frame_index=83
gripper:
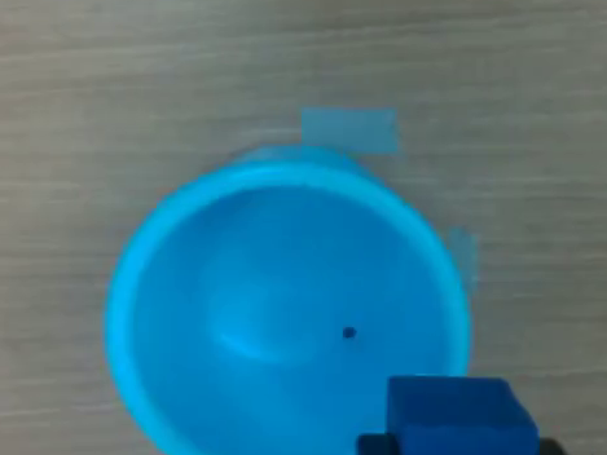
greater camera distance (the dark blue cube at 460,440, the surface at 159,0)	The surface at 159,0
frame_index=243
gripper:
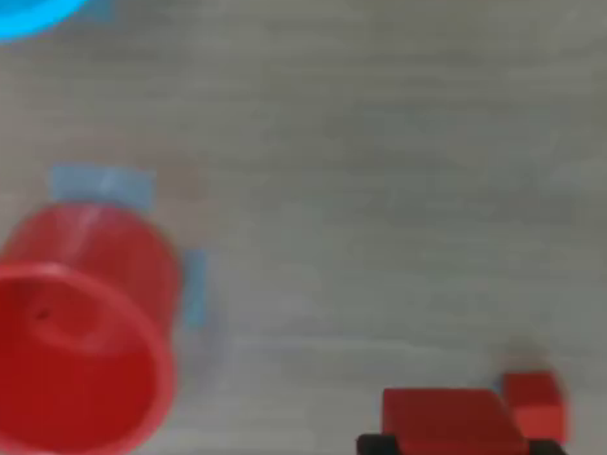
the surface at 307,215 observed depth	349 mm
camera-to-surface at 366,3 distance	306 mm
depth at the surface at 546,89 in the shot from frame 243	321 mm
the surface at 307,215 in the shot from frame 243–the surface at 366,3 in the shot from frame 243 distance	95 mm
